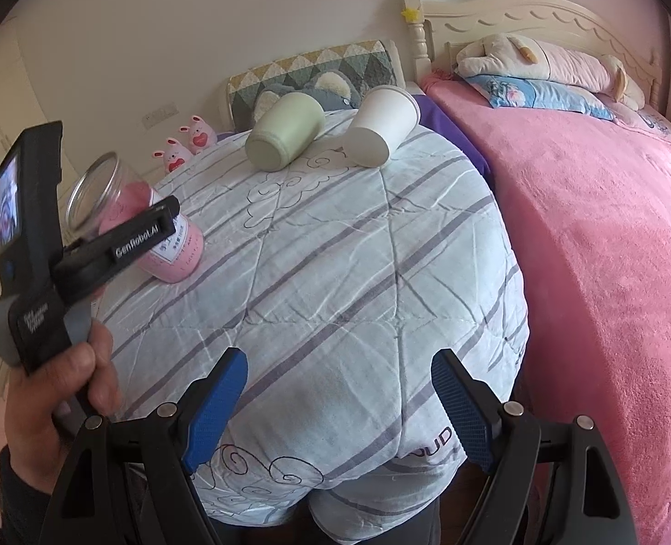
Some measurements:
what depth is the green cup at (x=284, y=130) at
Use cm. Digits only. 30.9
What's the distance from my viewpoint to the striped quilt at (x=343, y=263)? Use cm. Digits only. 20.4
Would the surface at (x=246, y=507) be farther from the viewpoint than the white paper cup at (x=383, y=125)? Nope
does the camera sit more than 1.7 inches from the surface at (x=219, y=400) Yep
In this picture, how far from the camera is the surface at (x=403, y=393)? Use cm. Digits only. 14.1
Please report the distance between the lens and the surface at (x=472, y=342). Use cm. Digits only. 16.0
